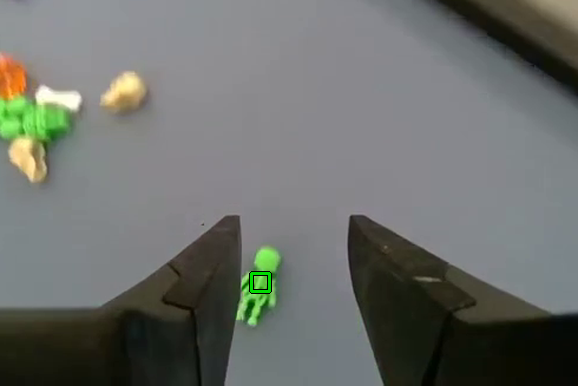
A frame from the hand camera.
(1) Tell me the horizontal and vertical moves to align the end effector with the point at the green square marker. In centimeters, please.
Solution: 1.0cm to the left, then 5.1cm down
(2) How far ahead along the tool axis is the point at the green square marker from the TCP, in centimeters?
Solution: 4.8cm
